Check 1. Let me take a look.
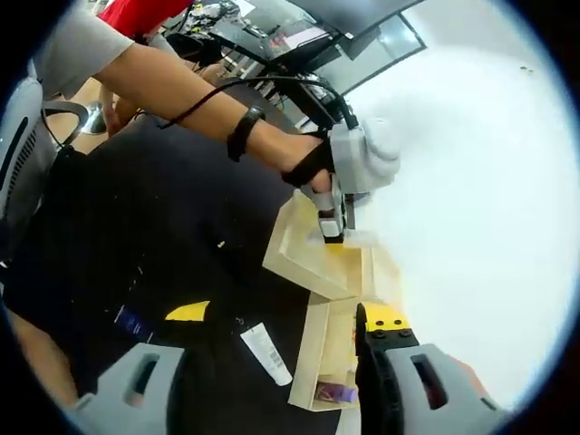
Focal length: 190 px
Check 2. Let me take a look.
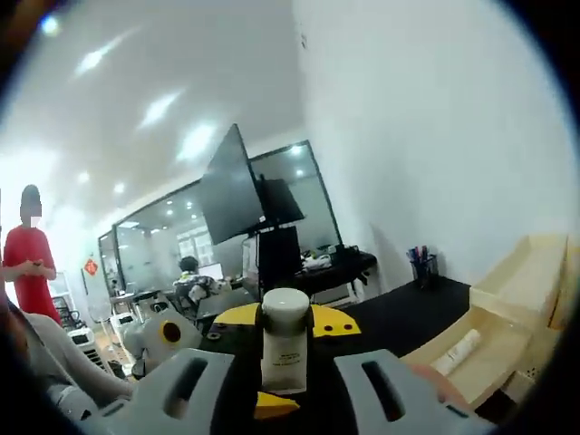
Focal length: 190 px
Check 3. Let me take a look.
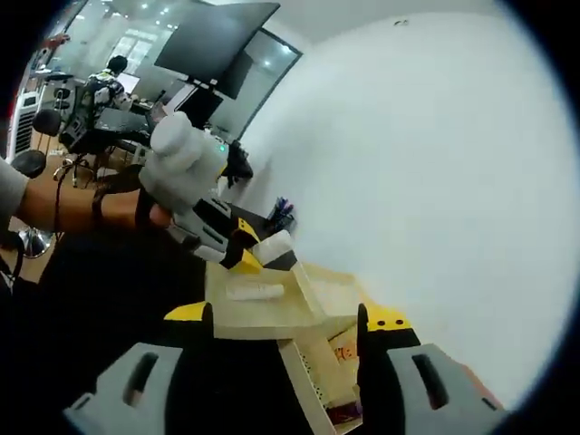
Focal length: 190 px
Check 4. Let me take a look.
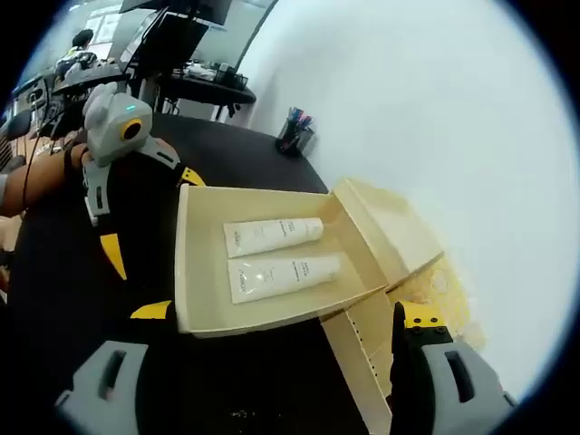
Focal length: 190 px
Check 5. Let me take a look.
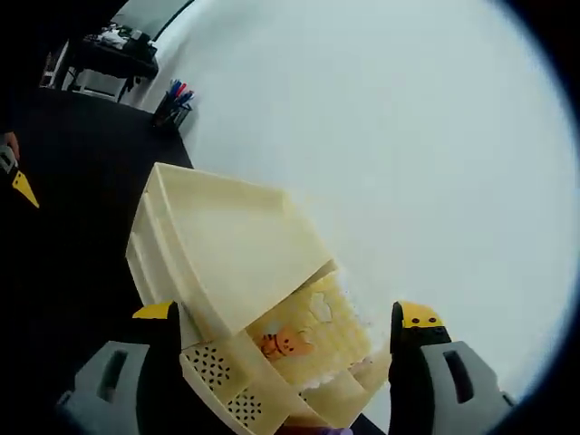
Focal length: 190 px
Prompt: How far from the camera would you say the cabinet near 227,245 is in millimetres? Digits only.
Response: 135

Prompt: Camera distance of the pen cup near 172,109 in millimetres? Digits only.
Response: 364

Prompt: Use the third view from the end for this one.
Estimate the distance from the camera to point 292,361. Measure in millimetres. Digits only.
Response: 282

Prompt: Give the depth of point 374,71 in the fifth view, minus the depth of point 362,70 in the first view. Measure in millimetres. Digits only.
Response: -1468

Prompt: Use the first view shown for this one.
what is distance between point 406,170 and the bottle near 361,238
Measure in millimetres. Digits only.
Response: 545

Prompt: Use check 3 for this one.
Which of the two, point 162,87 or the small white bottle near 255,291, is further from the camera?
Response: point 162,87

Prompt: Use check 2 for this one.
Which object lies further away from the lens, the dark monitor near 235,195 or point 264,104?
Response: point 264,104

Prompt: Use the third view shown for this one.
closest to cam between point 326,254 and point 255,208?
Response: point 326,254

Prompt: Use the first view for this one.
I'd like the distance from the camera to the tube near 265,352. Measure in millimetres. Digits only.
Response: 242

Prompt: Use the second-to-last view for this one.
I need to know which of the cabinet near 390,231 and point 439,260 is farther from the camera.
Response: point 439,260

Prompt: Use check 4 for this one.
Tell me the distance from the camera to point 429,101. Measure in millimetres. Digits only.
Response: 267

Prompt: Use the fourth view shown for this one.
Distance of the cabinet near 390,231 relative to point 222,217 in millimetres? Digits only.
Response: 176

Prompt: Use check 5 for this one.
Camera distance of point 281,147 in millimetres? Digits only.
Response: 311

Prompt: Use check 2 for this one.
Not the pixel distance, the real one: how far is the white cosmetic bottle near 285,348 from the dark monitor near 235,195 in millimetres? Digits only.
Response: 634

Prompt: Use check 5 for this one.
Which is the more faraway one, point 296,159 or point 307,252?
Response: point 296,159

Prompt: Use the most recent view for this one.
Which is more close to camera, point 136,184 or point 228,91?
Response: point 136,184

